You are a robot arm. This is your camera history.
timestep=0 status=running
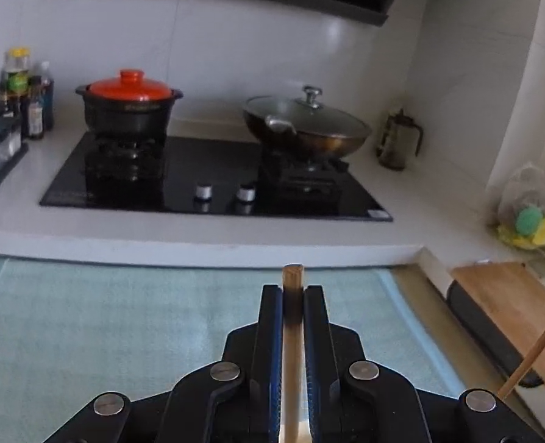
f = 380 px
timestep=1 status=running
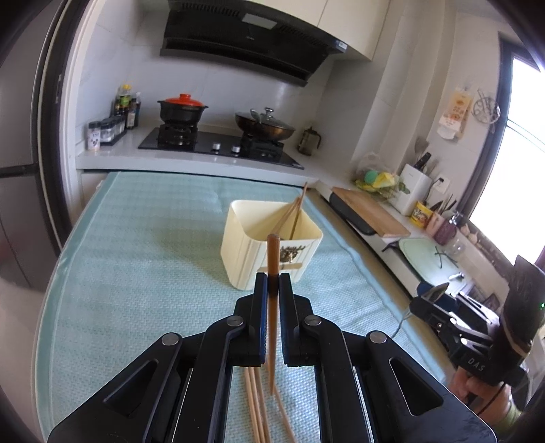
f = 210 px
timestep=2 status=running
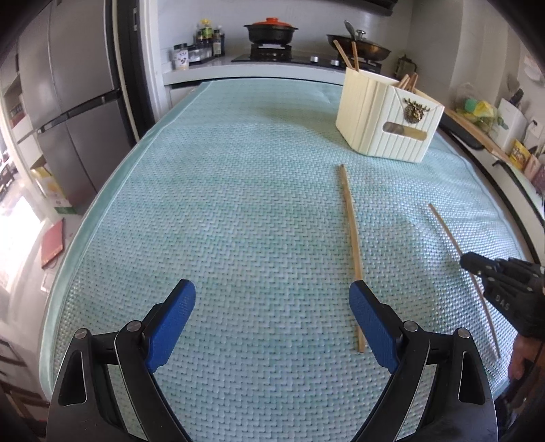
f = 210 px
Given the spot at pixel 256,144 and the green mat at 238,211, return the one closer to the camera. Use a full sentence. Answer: Out of the spot at pixel 256,144 and the green mat at 238,211, closest to the camera is the green mat at 238,211.
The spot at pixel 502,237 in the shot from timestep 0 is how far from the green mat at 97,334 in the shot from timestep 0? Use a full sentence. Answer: Taking depth into account, the green mat at 97,334 in the shot from timestep 0 and the spot at pixel 502,237 in the shot from timestep 0 are 901mm apart.
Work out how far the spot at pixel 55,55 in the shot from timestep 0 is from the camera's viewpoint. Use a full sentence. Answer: Along the camera's viewing axis, the spot at pixel 55,55 in the shot from timestep 0 is 867mm out.
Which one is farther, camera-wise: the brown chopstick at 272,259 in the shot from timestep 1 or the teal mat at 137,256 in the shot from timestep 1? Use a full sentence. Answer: Between the brown chopstick at 272,259 in the shot from timestep 1 and the teal mat at 137,256 in the shot from timestep 1, the object deeper in the scene is the teal mat.
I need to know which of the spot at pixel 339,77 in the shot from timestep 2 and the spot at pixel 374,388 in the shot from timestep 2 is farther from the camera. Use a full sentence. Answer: Of the pair the spot at pixel 339,77 in the shot from timestep 2 and the spot at pixel 374,388 in the shot from timestep 2, the one farther out is the spot at pixel 339,77 in the shot from timestep 2.
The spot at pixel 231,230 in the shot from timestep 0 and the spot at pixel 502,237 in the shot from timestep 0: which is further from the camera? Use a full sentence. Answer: Between the spot at pixel 502,237 in the shot from timestep 0 and the spot at pixel 231,230 in the shot from timestep 0, the one that lies farther from the camera is the spot at pixel 502,237 in the shot from timestep 0.
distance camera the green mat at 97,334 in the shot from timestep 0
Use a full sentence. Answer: The distance between the lens and the green mat at 97,334 in the shot from timestep 0 is 478mm.
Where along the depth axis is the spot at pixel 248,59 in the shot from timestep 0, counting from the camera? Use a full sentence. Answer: As far as I can tell, the spot at pixel 248,59 in the shot from timestep 0 is 1024mm from the camera.
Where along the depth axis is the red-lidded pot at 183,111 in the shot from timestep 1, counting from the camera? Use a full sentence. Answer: Relative to the camera, the red-lidded pot at 183,111 in the shot from timestep 1 sits at a depth of 749mm.
